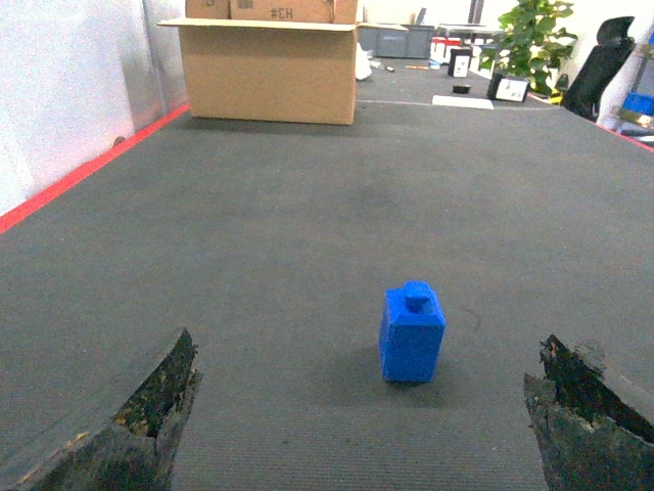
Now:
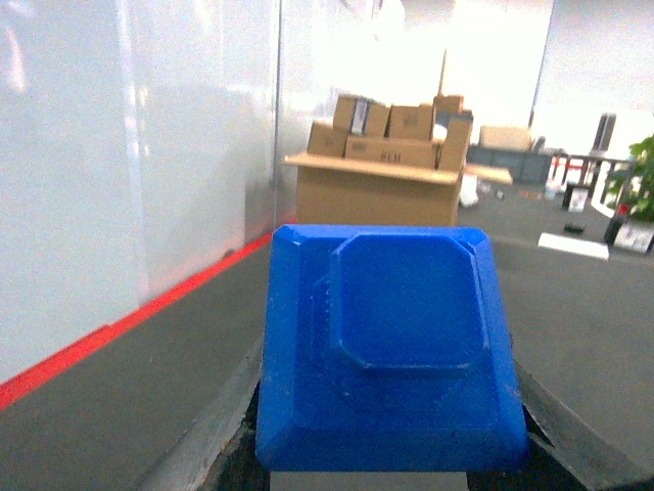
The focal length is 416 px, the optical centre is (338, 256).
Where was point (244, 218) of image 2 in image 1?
[127, 100]
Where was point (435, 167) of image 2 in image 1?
[330, 22]
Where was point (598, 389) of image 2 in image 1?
[501, 197]
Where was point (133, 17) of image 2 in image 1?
out of view
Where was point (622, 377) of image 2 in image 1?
[518, 187]
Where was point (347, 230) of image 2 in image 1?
moved
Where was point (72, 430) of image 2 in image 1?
out of view
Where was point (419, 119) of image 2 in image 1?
out of view
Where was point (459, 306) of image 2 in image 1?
moved
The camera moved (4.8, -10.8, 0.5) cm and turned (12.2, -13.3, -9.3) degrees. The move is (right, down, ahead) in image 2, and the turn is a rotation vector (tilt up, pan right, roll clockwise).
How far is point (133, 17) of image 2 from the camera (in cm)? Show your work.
Match in image 1: out of view, so can't triangulate
Depth: about 69.8 cm
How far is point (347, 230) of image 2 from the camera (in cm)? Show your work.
Match in image 1: it moved, so can't triangulate
Depth: about 7.6 cm
